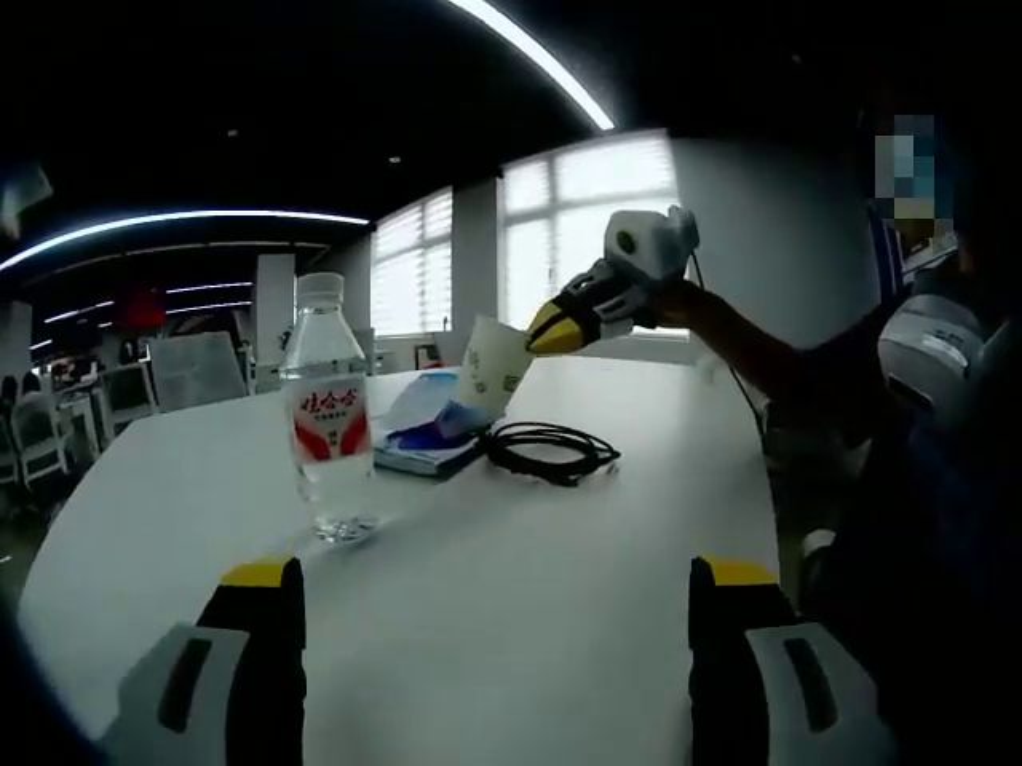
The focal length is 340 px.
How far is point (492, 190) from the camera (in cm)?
300.3
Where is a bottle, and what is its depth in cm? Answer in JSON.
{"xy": [324, 359], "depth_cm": 17.1}
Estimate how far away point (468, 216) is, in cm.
325.8
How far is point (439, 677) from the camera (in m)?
0.106
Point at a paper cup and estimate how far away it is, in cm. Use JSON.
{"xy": [495, 366], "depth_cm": 30.1}
